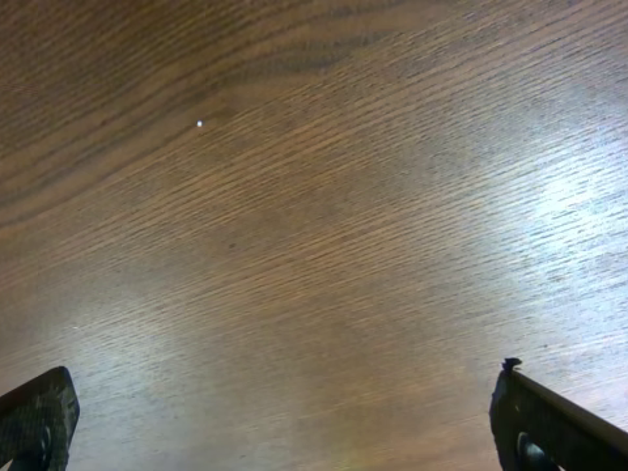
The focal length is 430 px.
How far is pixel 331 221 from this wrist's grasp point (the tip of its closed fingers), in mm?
111

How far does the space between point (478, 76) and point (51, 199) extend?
19.3cm

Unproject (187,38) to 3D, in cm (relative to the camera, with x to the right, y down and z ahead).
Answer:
(-4.8, -7.5, 15.8)

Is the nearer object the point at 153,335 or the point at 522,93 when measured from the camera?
the point at 522,93

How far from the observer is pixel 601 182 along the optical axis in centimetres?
18.7

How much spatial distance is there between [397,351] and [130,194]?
0.160 m

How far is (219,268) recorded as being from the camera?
0.209 metres

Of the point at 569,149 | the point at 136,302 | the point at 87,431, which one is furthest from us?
the point at 87,431

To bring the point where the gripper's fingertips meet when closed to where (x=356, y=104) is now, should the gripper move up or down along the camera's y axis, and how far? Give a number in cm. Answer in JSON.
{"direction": "up", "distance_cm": 8.7}

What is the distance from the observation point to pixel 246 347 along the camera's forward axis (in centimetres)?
23.5

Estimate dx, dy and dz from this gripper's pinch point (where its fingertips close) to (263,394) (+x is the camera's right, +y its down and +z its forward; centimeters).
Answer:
(-2.4, 6.1, 15.9)

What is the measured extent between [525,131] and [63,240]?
0.216 m

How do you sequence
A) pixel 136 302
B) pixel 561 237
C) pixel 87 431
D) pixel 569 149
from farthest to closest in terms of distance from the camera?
1. pixel 87 431
2. pixel 136 302
3. pixel 561 237
4. pixel 569 149

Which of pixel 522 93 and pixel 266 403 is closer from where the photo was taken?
pixel 522 93

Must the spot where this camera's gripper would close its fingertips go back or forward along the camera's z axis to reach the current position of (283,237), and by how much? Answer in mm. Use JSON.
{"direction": "forward", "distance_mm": 106}

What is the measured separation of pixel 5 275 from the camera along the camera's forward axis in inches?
8.38

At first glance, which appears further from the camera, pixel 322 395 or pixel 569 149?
pixel 322 395

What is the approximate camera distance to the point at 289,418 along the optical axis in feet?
0.867

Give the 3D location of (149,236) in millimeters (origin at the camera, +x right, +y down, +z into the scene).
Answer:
(-80, 0, 201)

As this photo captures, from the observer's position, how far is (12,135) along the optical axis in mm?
176

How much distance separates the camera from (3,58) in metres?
0.161

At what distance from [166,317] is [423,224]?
141 millimetres

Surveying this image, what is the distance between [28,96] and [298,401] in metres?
0.212

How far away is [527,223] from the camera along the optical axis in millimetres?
196

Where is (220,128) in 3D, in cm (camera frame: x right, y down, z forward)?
(-3.9, -4.4, 17.5)

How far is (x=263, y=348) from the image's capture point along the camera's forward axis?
0.774 feet

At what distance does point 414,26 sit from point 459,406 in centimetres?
20.9
